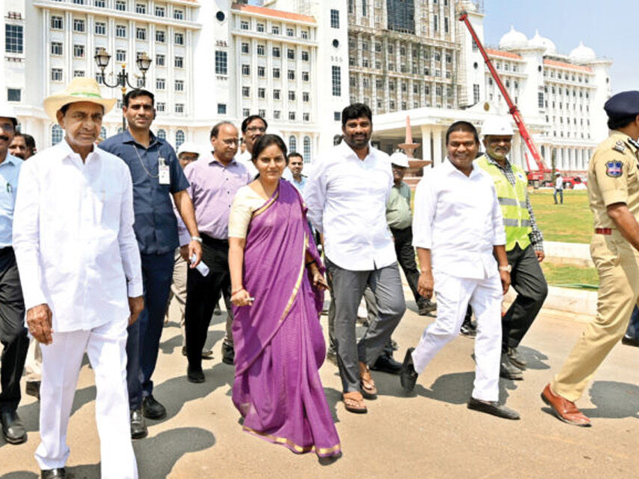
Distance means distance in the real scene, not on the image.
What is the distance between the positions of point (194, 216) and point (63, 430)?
6.37 feet

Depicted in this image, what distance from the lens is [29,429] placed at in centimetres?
382

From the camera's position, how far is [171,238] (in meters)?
4.17

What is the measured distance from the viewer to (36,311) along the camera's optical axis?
2.72m

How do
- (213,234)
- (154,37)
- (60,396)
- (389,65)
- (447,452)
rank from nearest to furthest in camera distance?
(60,396) → (447,452) → (213,234) → (154,37) → (389,65)

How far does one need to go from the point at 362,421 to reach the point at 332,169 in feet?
5.82

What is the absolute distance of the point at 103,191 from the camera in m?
2.95

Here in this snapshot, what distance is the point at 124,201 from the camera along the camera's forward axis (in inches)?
123

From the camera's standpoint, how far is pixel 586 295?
743 cm

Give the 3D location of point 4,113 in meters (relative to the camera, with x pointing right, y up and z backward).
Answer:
(-2.17, 0.87, -4.13)

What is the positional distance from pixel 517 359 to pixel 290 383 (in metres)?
2.56

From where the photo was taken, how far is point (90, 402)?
14.2 feet

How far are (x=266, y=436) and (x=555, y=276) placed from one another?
6.98 metres

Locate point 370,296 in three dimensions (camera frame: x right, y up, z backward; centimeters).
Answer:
(46, -52, -557)

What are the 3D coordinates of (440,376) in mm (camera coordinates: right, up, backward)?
(979, -1114, -4985)

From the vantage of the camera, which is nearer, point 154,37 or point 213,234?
point 213,234

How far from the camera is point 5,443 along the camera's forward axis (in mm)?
3588

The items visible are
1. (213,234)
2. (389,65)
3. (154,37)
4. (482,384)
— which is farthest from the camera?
(389,65)

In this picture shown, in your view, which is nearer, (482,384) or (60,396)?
(60,396)

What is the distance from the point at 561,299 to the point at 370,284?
407 cm

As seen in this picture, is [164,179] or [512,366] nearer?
[164,179]

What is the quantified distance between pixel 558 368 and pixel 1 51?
48282 mm

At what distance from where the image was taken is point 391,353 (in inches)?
209
